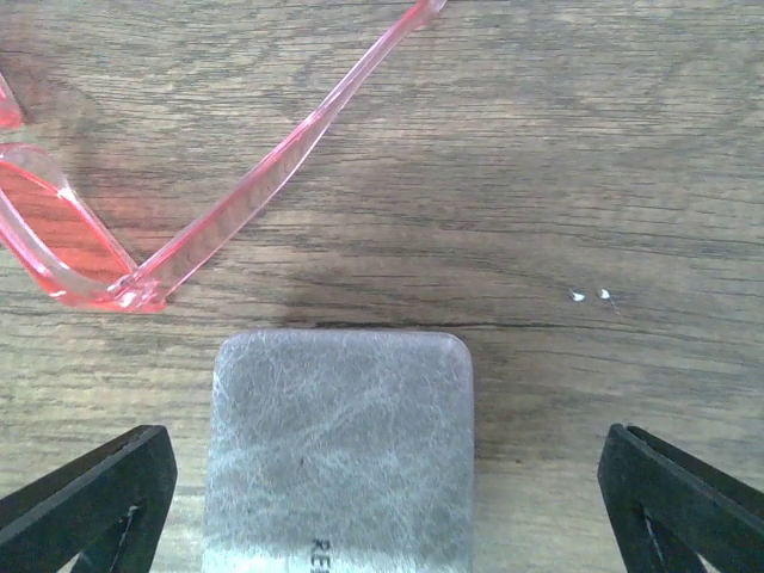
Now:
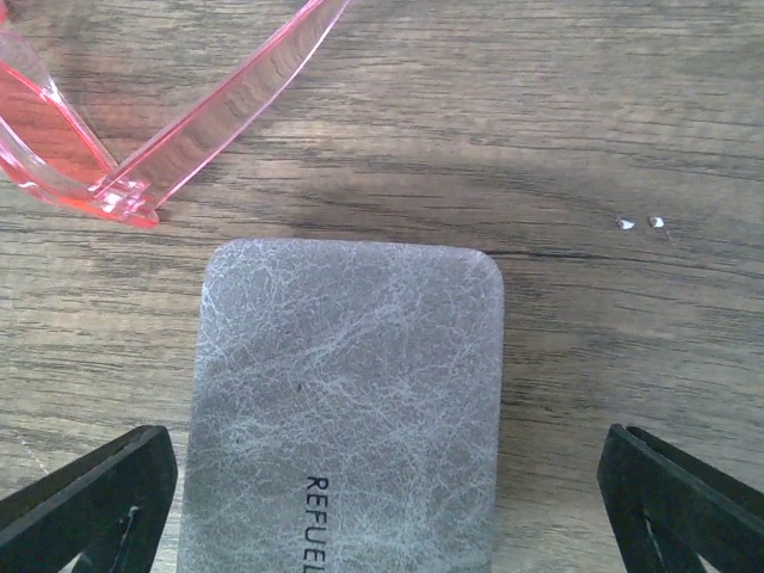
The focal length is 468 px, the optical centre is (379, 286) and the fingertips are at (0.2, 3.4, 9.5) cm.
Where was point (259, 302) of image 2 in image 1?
[264, 388]
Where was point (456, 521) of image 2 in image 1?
[440, 571]
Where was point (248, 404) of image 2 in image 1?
[258, 478]
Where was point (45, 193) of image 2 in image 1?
[73, 300]
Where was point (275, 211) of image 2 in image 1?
[270, 292]
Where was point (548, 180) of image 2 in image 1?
[509, 260]
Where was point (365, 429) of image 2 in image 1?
[360, 496]
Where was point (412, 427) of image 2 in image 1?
[400, 493]
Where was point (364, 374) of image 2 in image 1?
[357, 448]
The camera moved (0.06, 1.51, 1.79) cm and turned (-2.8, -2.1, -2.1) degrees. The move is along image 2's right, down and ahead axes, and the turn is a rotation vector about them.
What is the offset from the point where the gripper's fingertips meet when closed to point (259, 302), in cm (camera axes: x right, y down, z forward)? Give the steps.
Match in image 1: (264, 388)
Lens distortion: small
With the camera's turn undone = (264, 388) rotated by (2.8, 2.1, 2.1) degrees = (280, 360)
Parallax in y = 360 - 302 = 58 px
Pixels from centre = 360 - 286 = 74 px
Depth = (focal length * move down - pixels from centre * move ahead) / parallax = (468 * 1.51 - 74 * 1.79) / 58 = (706.68 - 132.46) / 58 = 574.22 / 58 = 9.9 cm
Right of the camera = (x - centre x) * depth / focal length = (259 - 379) * 9.9 / 468 = -2.5 cm
Down from the camera = (y - centre y) * depth / focal length = (302 - 286) * 9.9 / 468 = 0.3 cm
From the fingertips = (right, down, depth) - fingertips = (-2.5, 0.3, 9.9) - (0.2, 3.4, 9.5) = (-2.7, -3.1, 0.4) cm
If I closed now, would that point be between the fingertips? no
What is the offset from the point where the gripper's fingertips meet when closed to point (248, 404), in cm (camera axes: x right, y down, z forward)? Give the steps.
Match in image 1: (258, 478)
Lens distortion: small
With the camera's turn undone = (258, 478) rotated by (2.8, 2.1, 2.1) degrees = (272, 446)
Parallax in y = 446 - 404 = 42 px
Pixels from centre = 446 - 286 = 160 px
Depth = (focal length * move down - pixels from centre * move ahead) / parallax = (468 * 1.51 - 160 * 1.79) / 42 = (706.68 - 286.4) / 42 = 420.28 / 42 = 10.0 cm
Right of the camera = (x - centre x) * depth / focal length = (248 - 379) * 10.0 / 468 = -2.8 cm
Down from the camera = (y - centre y) * depth / focal length = (404 - 286) * 10.0 / 468 = 2.5 cm
From the fingertips = (right, down, depth) - fingertips = (-2.8, 2.5, 10.0) - (0.2, 3.4, 9.5) = (-3.0, -0.9, 0.5) cm
If I closed now, would that point be between the fingertips? maybe
